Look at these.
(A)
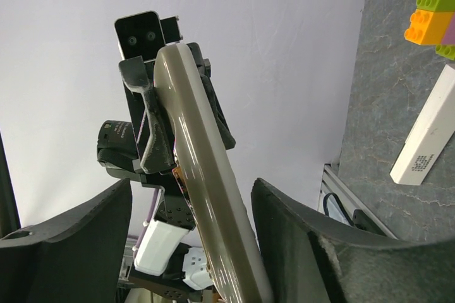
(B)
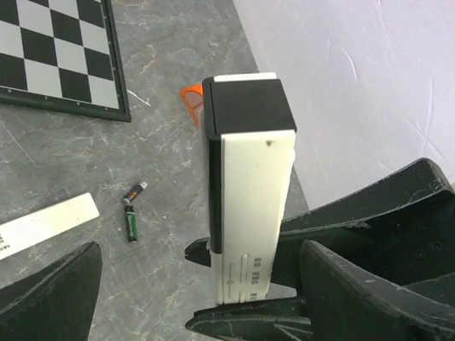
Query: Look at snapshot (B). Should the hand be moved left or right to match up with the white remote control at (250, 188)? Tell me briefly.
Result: Right, as far as I can tell.
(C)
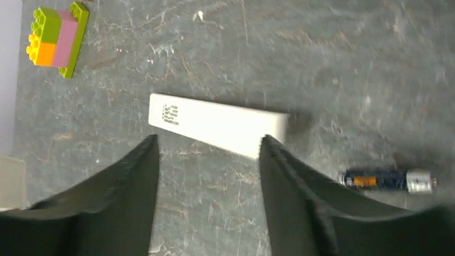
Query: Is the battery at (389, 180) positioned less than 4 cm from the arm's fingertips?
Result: No.
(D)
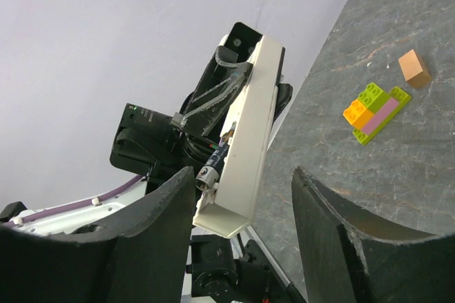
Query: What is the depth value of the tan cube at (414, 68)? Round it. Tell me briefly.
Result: About 41 cm from the camera.
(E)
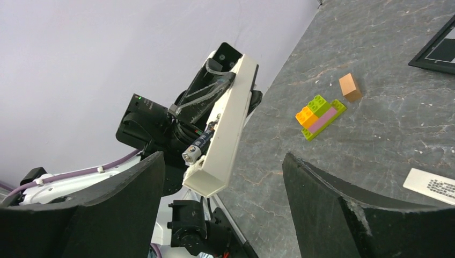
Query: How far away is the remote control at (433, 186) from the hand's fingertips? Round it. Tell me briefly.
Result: 29 cm.
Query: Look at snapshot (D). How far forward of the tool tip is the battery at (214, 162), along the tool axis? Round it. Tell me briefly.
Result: Looks like 1 cm.
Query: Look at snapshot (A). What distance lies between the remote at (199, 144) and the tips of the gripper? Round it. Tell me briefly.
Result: 4 cm in a straight line.
